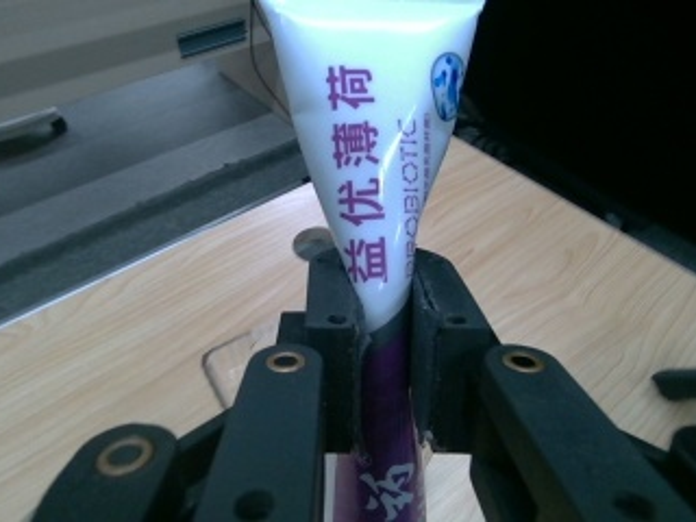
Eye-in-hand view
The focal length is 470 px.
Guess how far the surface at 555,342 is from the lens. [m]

0.39 m

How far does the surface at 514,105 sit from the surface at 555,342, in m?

1.25 m

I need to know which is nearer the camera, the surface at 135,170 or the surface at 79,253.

the surface at 79,253

